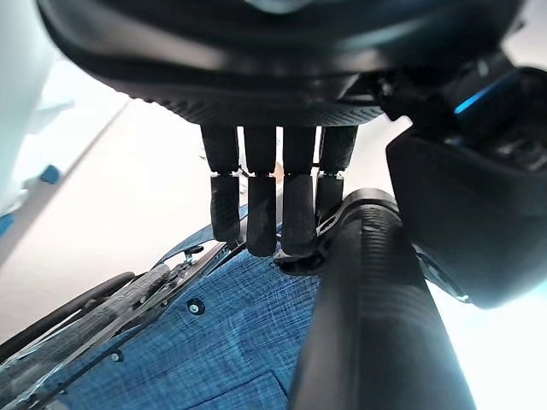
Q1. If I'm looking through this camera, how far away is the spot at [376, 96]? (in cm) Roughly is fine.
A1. 6 centimeters

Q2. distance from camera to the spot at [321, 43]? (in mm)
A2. 49 millimeters

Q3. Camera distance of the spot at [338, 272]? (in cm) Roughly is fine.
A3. 7 centimeters

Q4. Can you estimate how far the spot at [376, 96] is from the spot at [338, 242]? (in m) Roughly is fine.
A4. 0.04 meters

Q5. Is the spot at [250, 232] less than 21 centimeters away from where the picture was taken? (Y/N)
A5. Y

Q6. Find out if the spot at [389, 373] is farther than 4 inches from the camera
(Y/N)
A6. N

